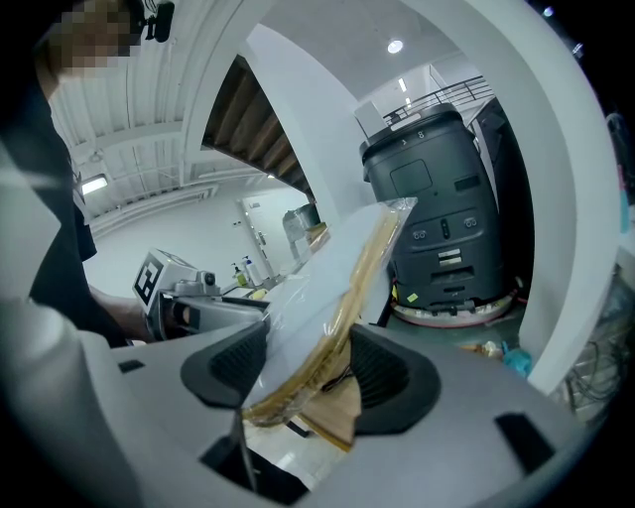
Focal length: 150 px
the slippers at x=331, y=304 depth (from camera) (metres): 0.09
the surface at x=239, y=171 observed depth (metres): 2.57
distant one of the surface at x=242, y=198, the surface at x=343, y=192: surface at x=242, y=198
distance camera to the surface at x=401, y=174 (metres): 0.55
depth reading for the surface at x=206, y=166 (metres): 2.10
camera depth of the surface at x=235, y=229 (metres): 3.06
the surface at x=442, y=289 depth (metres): 0.59
